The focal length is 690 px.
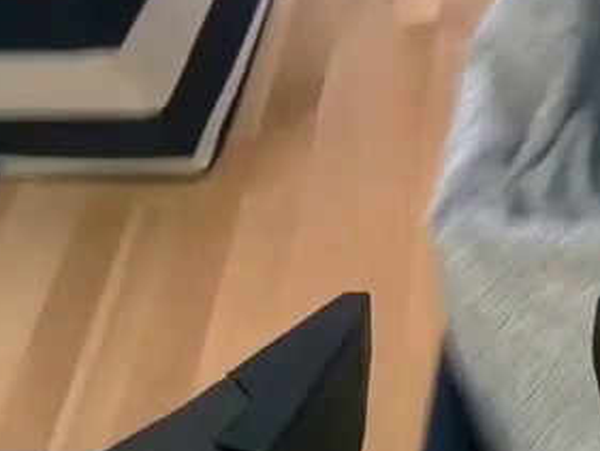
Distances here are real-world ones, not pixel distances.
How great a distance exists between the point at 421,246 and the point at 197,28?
0.232 m

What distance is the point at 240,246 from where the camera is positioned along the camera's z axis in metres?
0.533

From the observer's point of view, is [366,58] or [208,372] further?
[366,58]

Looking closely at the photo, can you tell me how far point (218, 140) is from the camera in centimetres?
59.5

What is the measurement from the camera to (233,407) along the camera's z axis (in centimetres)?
7.1

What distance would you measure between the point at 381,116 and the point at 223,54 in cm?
13.8

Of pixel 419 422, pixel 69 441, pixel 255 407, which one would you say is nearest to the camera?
pixel 255 407

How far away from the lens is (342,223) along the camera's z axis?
0.517m

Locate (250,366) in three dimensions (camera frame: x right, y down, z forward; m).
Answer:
(-0.005, 0.016, 0.081)

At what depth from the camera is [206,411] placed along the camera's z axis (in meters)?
0.070

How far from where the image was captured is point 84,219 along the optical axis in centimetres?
59.2

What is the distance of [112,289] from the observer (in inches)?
21.48

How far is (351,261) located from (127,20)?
0.710ft

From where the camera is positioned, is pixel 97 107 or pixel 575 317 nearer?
pixel 575 317

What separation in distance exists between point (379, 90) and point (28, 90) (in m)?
0.262

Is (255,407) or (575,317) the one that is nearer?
(255,407)

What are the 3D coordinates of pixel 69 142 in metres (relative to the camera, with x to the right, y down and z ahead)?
(-0.174, -0.064, 0.558)

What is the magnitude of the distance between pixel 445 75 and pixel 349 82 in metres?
0.083

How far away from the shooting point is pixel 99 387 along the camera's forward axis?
1.659ft

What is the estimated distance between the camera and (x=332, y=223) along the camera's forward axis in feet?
1.705

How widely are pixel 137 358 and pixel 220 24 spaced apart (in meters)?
0.264

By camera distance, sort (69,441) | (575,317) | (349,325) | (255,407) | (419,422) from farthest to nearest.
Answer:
(69,441), (419,422), (575,317), (349,325), (255,407)

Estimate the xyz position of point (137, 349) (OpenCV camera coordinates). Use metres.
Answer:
(-0.112, 0.087, 0.512)
